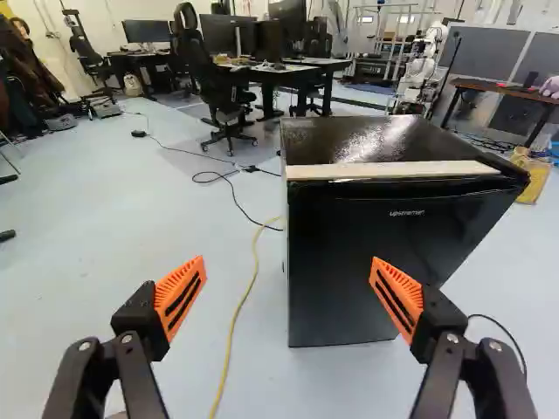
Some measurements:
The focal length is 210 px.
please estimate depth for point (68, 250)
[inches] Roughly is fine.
I'd estimate 50 in.
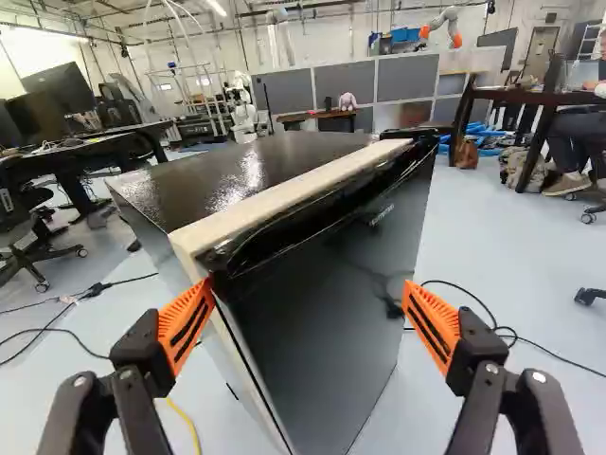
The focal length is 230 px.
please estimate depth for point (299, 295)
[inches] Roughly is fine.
I'd estimate 9 in.
